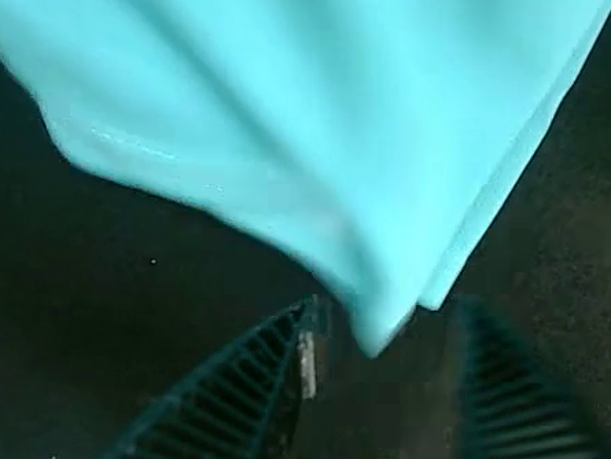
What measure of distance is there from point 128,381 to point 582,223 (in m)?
0.151

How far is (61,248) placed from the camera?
0.190m

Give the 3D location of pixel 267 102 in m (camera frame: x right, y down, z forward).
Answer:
(-0.009, -0.029, 0.141)

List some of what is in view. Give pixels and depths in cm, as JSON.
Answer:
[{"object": "teal shirt", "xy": [316, 79], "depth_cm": 14.1}]

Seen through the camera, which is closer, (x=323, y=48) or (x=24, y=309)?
(x=323, y=48)

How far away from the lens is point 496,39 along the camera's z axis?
135 mm

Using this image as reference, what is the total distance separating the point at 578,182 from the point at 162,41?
10.8cm

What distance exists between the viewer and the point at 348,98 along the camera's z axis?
0.464 ft

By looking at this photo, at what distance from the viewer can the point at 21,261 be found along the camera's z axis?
19.5cm

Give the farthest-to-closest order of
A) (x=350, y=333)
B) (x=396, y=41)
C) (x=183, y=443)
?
(x=350, y=333) > (x=396, y=41) > (x=183, y=443)

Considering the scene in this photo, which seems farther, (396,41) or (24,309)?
(24,309)

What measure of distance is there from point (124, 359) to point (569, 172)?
0.485ft

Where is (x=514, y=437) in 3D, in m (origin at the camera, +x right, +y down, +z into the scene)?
(0.031, 0.031, 0.088)

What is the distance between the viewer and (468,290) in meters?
0.176

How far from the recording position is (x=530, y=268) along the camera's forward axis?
0.556 ft

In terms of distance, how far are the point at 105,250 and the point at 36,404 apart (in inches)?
2.87

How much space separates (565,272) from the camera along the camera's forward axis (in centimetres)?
16.9

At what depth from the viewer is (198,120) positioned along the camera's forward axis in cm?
14.6
